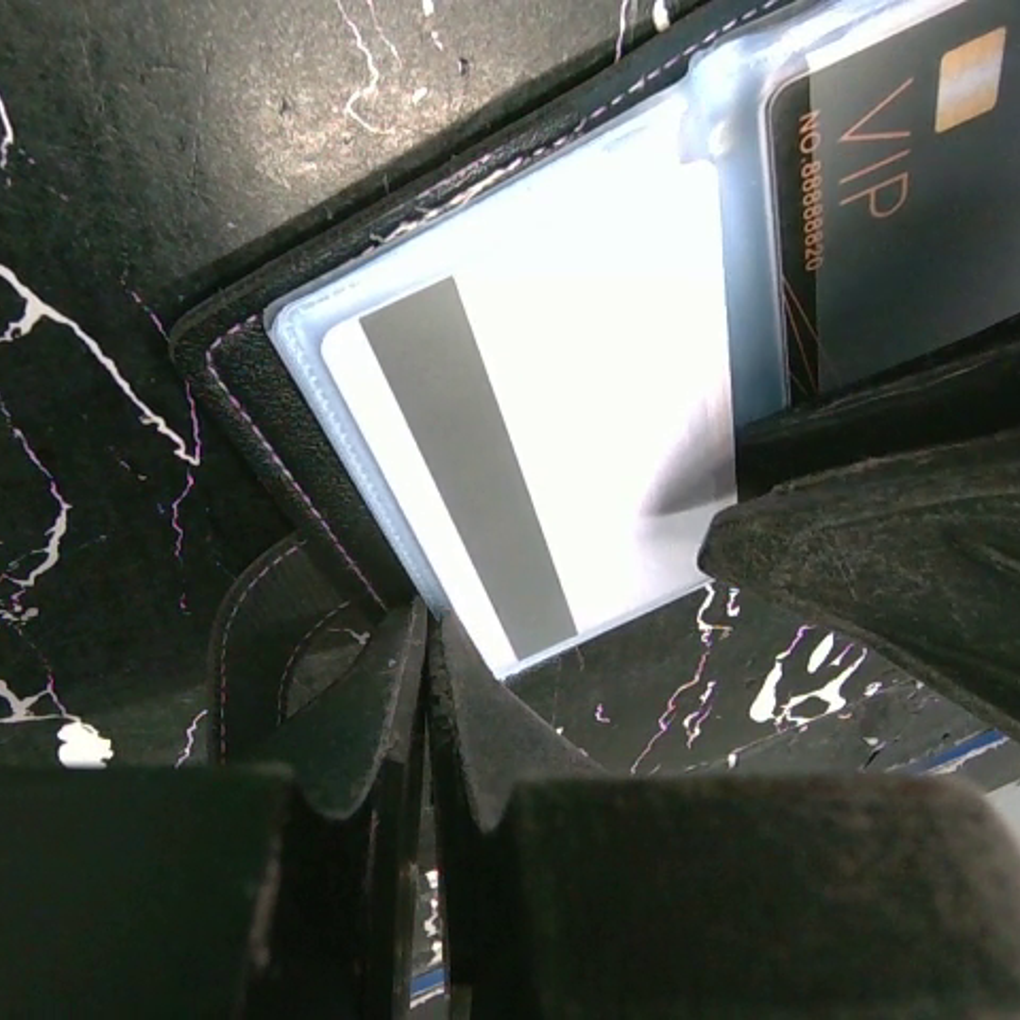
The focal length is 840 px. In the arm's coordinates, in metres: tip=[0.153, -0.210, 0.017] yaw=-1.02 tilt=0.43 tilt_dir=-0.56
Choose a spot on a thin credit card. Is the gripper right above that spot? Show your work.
Thin credit card: pixel (953, 149)
Spot straight below the gripper: (425, 621)
Gap right in the image: about 0.078 m
Gap up in the image: about 0.075 m
Image right, in the arm's axes = (cos(yaw), sin(yaw)) = (cos(-1.02), sin(-1.02)) = (0.523, -0.852)
Image up, in the arm's axes = (-sin(yaw), cos(yaw)) = (0.852, 0.523)
Move = gap right * image right + gap up * image up = 0.078 * (0.523, -0.852) + 0.075 * (0.852, 0.523) = (0.105, -0.027) m
Target = tip + move = (0.153, -0.210) + (0.105, -0.027) = (0.258, -0.237) m
Length of the move = sqrt(0.105^2 + (-0.027)^2) = 0.108 m
Lined up (within 0.02 m)? 0.108 >= 0.02, so no
